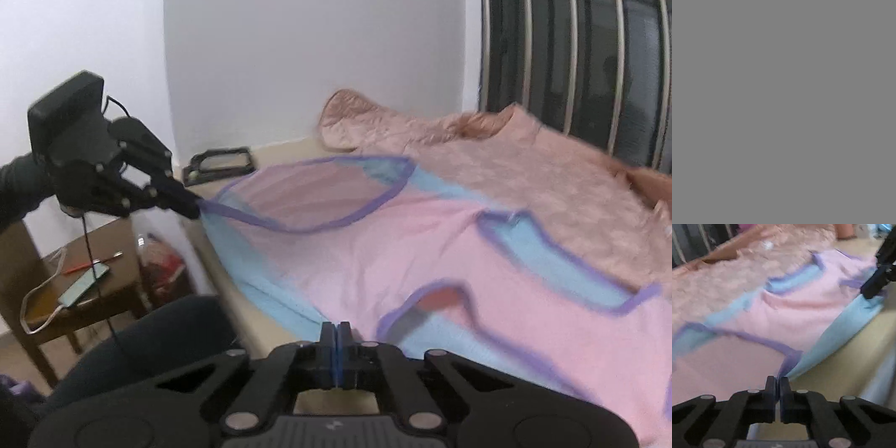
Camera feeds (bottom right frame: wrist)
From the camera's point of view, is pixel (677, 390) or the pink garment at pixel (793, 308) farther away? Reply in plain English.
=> Between pixel (677, 390) and the pink garment at pixel (793, 308), the one that lies farther from the camera is the pink garment at pixel (793, 308).
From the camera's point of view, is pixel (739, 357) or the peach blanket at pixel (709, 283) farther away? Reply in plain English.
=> Between pixel (739, 357) and the peach blanket at pixel (709, 283), the one that lies farther from the camera is the peach blanket at pixel (709, 283).
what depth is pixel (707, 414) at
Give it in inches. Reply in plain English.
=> Pixel (707, 414) appears at a camera distance of 3.0 inches.
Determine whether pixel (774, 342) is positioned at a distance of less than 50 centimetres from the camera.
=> yes
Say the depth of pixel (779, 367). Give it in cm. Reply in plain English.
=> Looking through the camera, pixel (779, 367) is about 25.1 centimetres away.
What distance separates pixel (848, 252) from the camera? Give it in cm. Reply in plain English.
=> The depth of pixel (848, 252) is 52.3 centimetres.
